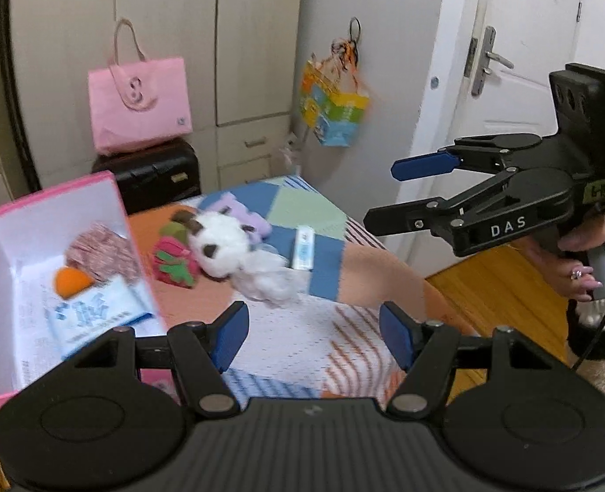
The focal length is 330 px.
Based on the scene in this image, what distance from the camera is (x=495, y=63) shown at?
764 mm

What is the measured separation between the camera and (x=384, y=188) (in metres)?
1.027

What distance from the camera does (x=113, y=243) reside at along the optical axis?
1.278 ft

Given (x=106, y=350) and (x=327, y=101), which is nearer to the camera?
(x=106, y=350)

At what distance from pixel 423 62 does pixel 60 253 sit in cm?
91.2

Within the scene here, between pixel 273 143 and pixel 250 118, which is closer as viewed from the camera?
pixel 250 118

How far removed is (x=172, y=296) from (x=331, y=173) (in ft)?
3.224

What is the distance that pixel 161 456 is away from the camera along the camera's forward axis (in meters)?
0.043

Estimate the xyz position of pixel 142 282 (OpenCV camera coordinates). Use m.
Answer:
(-0.207, 0.049, 0.390)

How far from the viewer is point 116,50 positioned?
77.9 cm

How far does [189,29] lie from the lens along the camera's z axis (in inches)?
34.85

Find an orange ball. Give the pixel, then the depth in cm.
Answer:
(72, 280), 33.5 cm

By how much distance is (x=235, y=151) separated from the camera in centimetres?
131.7

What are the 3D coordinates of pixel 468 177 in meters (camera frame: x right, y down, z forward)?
(0.588, -0.241, 1.046)

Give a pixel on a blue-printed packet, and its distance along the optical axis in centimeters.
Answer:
(95,311), 32.1 centimeters

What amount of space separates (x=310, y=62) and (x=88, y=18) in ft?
2.522

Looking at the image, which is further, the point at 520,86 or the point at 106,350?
the point at 520,86

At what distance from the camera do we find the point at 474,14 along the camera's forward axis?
2.129 ft
